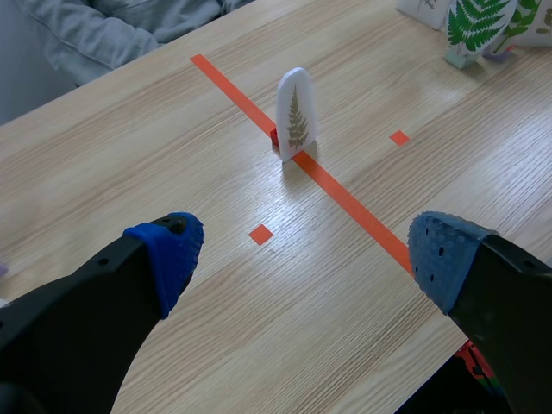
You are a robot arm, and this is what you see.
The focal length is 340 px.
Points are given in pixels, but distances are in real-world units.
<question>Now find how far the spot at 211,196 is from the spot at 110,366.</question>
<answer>331 millimeters</answer>
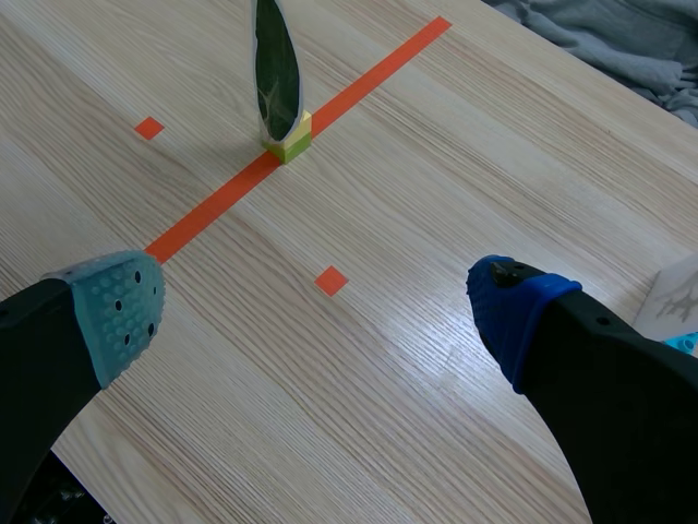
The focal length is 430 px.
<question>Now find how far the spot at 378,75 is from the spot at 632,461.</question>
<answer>428 millimeters</answer>
